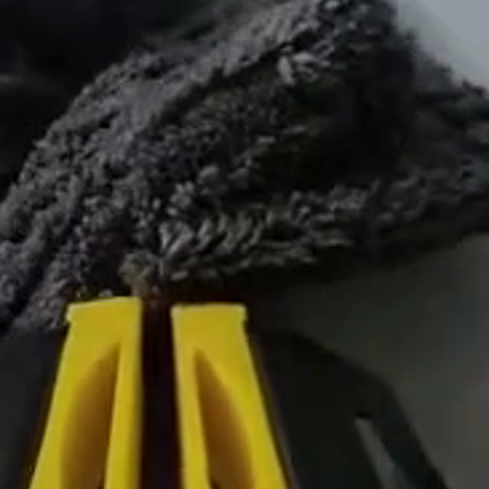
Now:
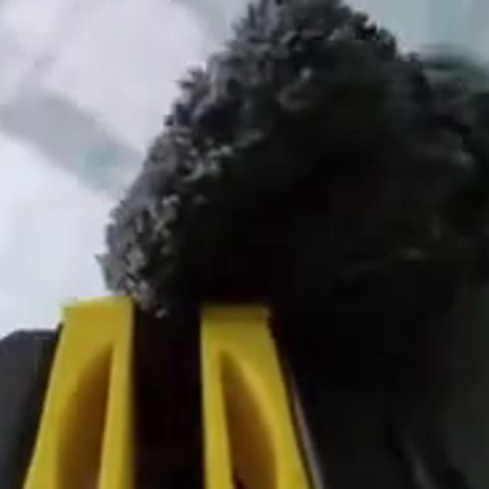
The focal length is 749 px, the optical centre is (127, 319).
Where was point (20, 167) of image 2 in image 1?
out of view
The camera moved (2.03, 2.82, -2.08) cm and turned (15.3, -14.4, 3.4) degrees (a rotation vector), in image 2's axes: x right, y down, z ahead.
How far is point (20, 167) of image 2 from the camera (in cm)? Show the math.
Match in image 1: out of view, so can't triangulate
Depth by eye ~ 66.3 cm
